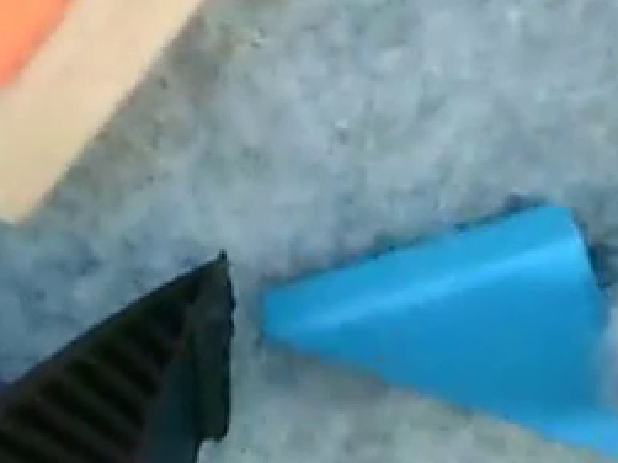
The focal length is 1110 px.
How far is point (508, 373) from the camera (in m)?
0.117
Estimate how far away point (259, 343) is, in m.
0.128
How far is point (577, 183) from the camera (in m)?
0.116
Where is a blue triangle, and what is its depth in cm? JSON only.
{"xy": [481, 318], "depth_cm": 11.4}
